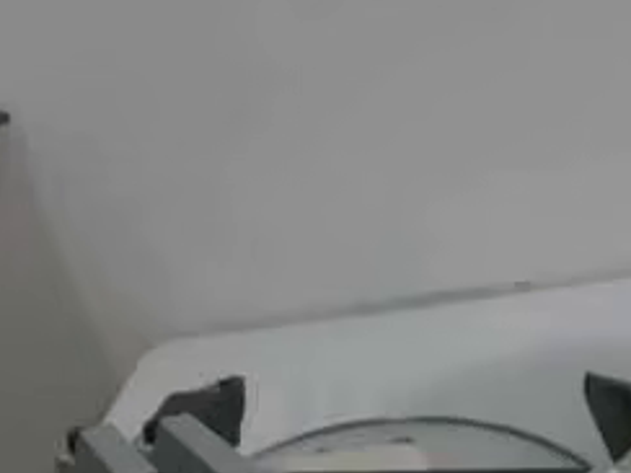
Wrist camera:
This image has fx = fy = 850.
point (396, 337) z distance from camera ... 68.4 cm.
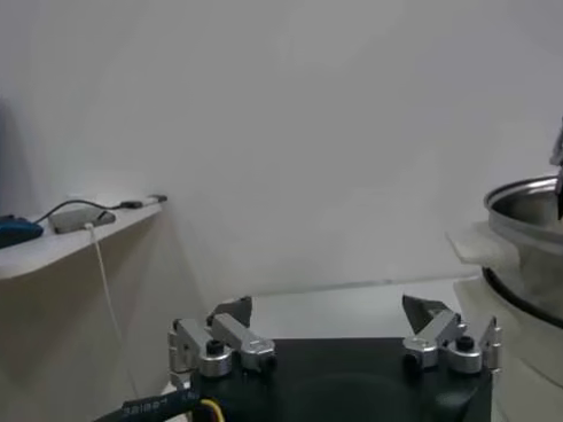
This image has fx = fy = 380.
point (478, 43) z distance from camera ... 60.1 cm.
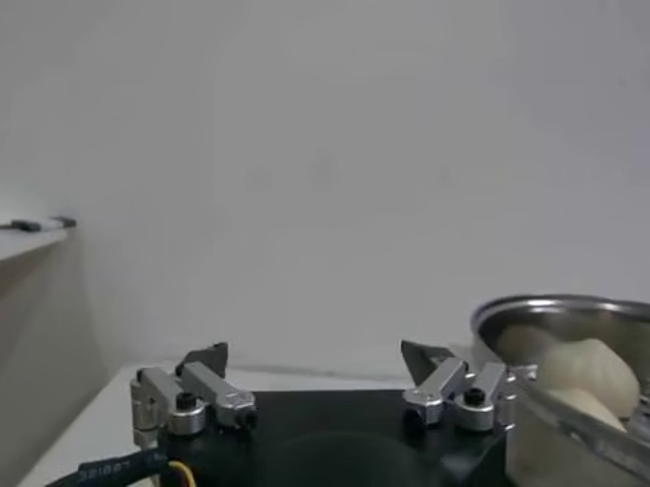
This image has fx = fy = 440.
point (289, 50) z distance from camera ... 58.8 cm.
